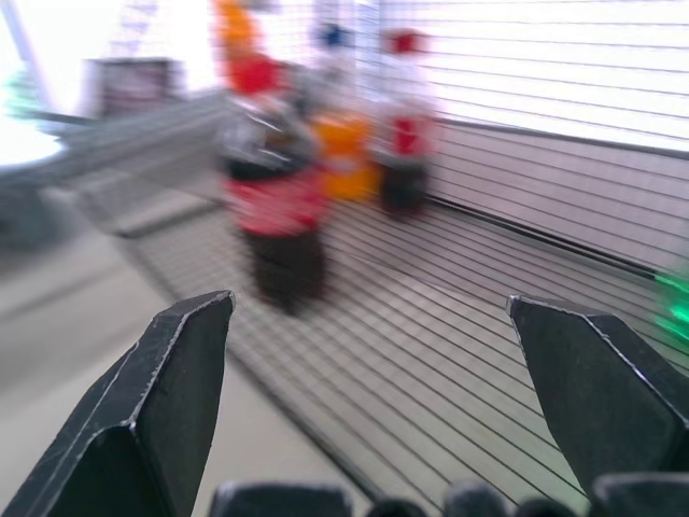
Is it the case that pixel (263, 213) lies farther from the camera than pixel (398, 461)?
A: Yes
B: No
Answer:
A
Range to pixel (448, 296)?
A: 94.7 cm
B: 54.4 cm
C: 31.2 cm
D: 164.9 cm
Answer:
C
Determine the additional camera distance of pixel (427, 268) over pixel (279, 96).
A: 7.4 cm
B: 5.3 cm
C: 10.5 cm
D: 14.8 cm
Answer:
C
Give the depth of pixel (620, 458) relative to the camera.
A: 6.8 cm
B: 11.4 cm
C: 2.4 cm
D: 4.0 cm
Answer:
A
How far away from the viewer does pixel (685, 338) sit?
A: 16.0 cm
B: 25.1 cm
C: 10.2 cm
D: 6.5 cm
Answer:
B
Pixel (427, 268) is how far from pixel (620, 458)?
A: 16.6 cm
B: 27.7 cm
Answer:
B
